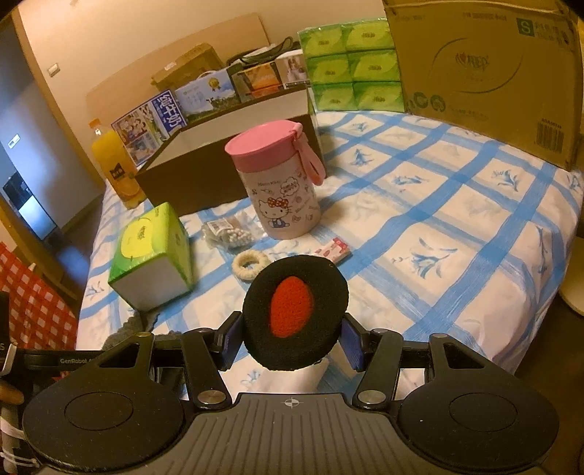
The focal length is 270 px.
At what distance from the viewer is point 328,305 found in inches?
5.20

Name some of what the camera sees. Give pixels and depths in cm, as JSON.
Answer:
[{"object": "checked tablecloth", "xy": [438, 234], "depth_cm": 29.1}, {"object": "pink-lidded cup", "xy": [279, 182], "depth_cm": 31.0}, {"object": "large box", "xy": [485, 69], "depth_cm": 30.0}]

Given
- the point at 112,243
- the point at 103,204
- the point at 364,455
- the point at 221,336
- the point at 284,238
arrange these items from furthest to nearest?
the point at 103,204 > the point at 112,243 > the point at 284,238 > the point at 221,336 > the point at 364,455

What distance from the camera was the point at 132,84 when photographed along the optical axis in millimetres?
1298

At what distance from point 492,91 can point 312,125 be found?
345 mm

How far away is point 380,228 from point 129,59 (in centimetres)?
194.1

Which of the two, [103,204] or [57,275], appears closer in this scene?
[103,204]

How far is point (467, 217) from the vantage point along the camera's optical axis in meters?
0.29

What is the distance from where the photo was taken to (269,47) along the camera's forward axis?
137.5 cm

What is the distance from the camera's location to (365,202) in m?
0.37

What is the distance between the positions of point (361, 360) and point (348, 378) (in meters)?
0.14

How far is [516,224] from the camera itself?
0.25 m

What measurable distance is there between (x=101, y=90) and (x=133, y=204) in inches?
52.90

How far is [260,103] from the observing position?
564mm

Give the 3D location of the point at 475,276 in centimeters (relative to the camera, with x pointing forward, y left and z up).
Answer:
(23.5, -19.0, -2.4)

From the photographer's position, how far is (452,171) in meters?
0.36

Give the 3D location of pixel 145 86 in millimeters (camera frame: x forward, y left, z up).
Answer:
(1352, 950, 1087)

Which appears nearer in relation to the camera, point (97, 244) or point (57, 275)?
point (97, 244)
